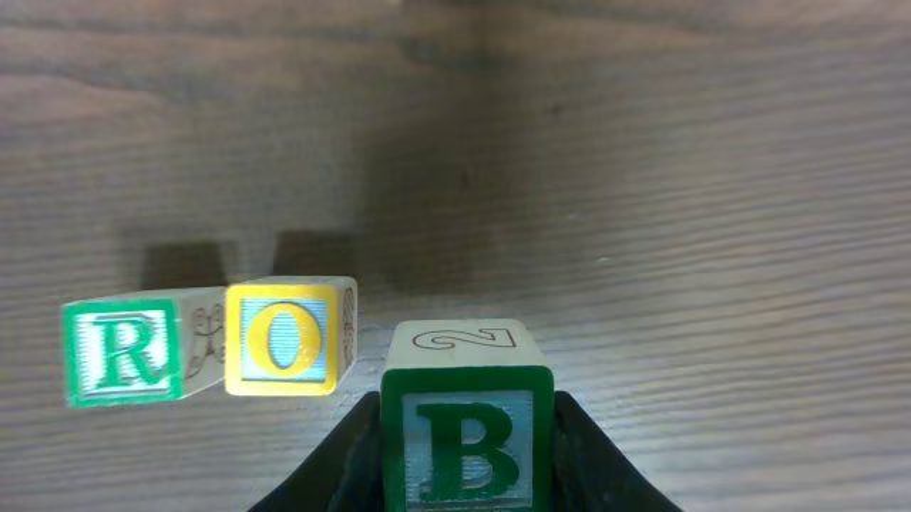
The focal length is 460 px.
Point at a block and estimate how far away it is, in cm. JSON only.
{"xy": [466, 391], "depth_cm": 7.8}
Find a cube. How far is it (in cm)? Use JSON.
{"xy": [144, 336], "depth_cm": 12.1}
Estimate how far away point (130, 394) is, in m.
0.121
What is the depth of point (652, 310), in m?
0.156
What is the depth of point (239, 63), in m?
0.149
